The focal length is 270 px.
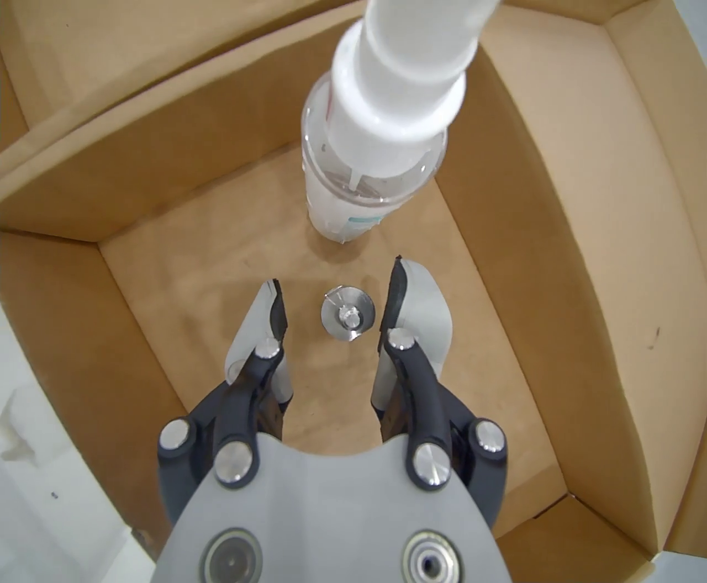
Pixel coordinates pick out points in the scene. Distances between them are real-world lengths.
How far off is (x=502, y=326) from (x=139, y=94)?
0.741ft

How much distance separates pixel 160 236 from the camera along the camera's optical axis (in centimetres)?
15.4

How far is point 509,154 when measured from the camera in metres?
0.113

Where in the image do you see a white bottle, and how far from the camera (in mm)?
(381,138), 51 mm

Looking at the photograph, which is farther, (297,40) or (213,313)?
(213,313)

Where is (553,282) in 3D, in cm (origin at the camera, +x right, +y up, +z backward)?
(10.2, -0.1, -12.4)

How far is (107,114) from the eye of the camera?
0.298 ft

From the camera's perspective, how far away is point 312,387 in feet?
0.539

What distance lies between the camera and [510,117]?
0.104 meters

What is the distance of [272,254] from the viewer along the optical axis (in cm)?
16.0

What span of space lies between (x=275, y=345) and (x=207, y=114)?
0.327ft

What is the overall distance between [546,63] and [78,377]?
0.258 metres

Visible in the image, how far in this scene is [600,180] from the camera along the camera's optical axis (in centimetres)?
12.0

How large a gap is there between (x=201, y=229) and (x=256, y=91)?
0.084m

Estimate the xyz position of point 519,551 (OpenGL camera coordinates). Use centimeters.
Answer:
(12.3, -18.9, -16.3)

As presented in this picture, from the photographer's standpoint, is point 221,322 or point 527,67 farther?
point 221,322

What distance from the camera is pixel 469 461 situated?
0.209 ft

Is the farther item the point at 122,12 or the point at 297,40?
the point at 122,12
